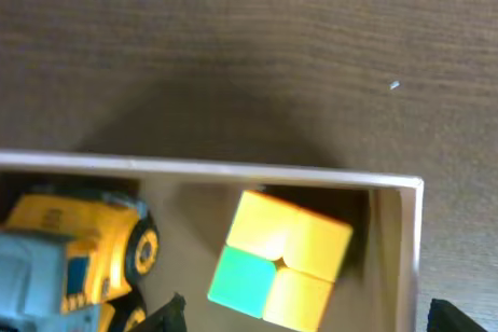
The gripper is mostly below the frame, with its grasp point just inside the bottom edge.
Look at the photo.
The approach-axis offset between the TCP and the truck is 4 cm.
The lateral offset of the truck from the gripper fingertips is 9 cm left.
